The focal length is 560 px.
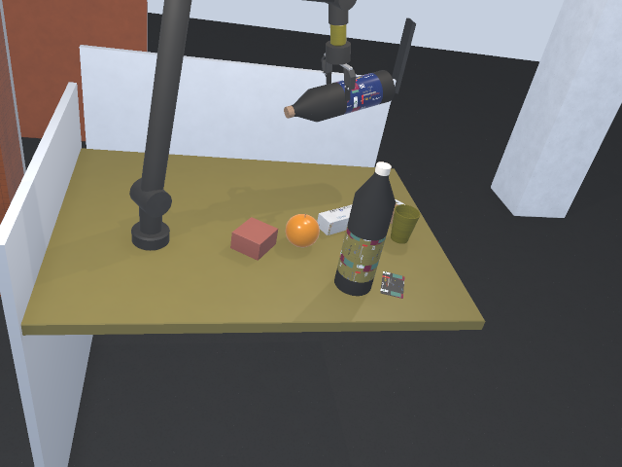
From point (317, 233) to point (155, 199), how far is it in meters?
0.386

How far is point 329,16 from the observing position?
4.412 feet

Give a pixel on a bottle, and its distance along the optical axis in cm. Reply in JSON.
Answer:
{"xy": [365, 233], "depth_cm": 116.3}

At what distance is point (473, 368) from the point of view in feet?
6.963

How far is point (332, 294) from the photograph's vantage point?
1.251 m

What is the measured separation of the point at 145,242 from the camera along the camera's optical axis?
1255mm

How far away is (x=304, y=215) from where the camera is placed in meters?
1.358

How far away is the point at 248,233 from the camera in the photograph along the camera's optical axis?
131.0cm

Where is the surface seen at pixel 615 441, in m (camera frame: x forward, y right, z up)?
(1.938, 1.072, -0.730)

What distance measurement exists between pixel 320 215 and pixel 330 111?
10.71 inches

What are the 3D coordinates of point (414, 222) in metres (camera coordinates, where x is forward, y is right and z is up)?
(1.422, 0.266, 0.029)

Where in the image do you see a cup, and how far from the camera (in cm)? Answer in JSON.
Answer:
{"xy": [403, 223], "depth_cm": 142.0}

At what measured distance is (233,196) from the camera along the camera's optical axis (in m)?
1.525

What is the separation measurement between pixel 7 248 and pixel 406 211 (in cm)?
93.1

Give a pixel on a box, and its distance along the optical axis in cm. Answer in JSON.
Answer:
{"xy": [254, 238], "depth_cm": 129.4}

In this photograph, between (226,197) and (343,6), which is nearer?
(343,6)

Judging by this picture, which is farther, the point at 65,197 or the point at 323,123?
the point at 323,123

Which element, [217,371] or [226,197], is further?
[217,371]

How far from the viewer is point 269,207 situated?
59.28 inches

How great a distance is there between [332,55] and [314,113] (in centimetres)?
14.8
